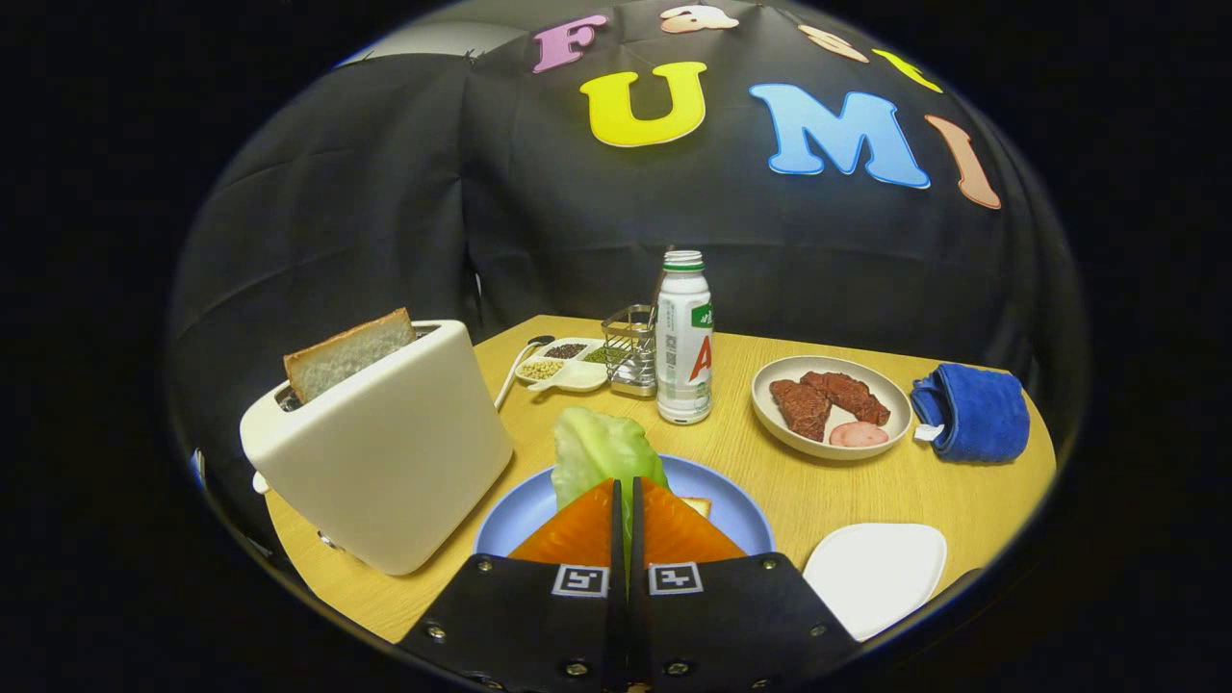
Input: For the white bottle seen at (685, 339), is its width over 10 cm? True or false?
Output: False
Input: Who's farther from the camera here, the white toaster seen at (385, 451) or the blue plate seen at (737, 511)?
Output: The blue plate
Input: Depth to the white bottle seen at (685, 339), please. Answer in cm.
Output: 30.2 cm
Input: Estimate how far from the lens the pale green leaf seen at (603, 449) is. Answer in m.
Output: 0.156 m
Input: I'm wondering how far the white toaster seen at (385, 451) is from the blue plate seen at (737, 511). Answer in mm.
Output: 256 mm
